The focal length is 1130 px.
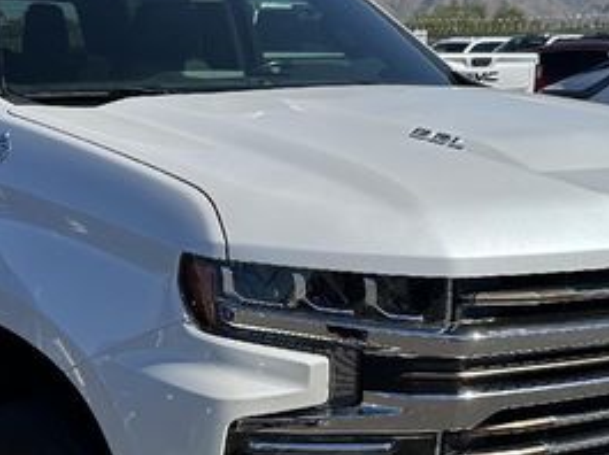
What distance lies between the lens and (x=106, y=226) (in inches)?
87.8

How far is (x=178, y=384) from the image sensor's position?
1.99 m

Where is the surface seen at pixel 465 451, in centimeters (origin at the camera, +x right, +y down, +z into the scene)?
(29, 41, 206)

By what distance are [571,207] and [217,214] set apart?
66cm

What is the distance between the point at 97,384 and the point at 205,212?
41cm

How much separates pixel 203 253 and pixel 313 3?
87.7 inches

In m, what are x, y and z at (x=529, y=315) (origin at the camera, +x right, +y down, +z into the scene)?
(0.41, 0.16, 2.08)

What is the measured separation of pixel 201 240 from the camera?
202 cm

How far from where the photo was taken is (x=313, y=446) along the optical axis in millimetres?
1987

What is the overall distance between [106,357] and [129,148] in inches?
19.4

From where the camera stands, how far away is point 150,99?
3.00m

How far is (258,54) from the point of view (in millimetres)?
3663

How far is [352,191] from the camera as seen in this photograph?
7.08 ft

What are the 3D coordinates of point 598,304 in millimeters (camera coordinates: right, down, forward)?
(546, 146, 2159)

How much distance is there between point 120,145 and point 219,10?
141cm

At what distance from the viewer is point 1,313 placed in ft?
8.19

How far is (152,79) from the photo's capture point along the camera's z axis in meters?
3.29

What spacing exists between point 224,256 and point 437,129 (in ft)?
2.82
